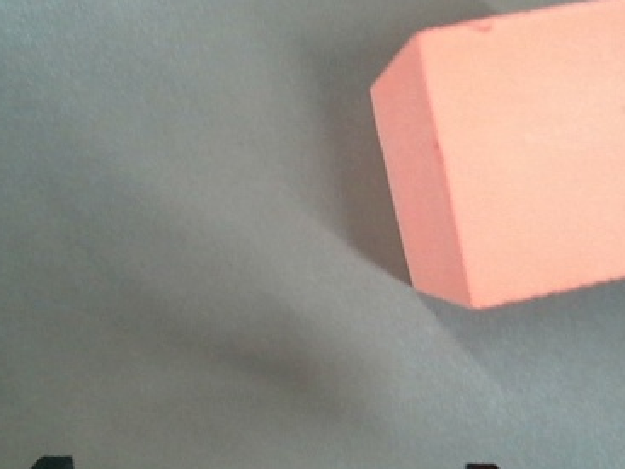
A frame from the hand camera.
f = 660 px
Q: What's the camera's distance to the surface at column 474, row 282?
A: 0.144 meters
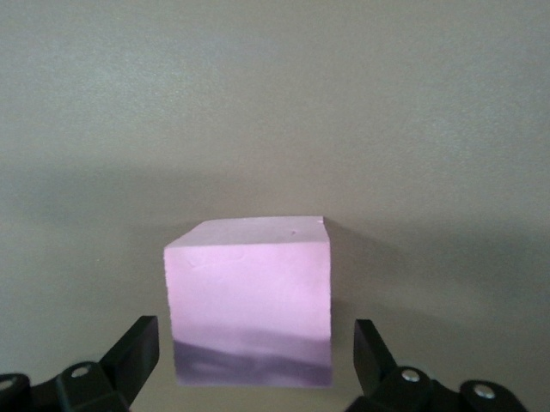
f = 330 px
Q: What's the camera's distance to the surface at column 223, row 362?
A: 0.126 meters
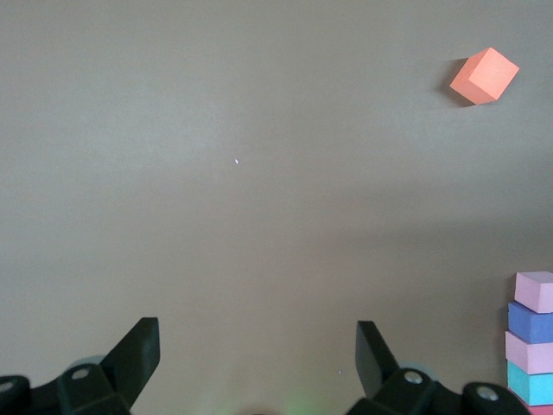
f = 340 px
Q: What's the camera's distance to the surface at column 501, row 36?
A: 0.598 meters
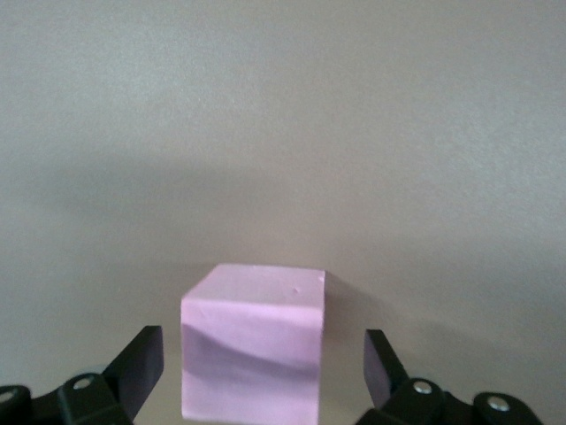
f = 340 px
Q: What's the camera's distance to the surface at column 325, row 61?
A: 0.184 meters
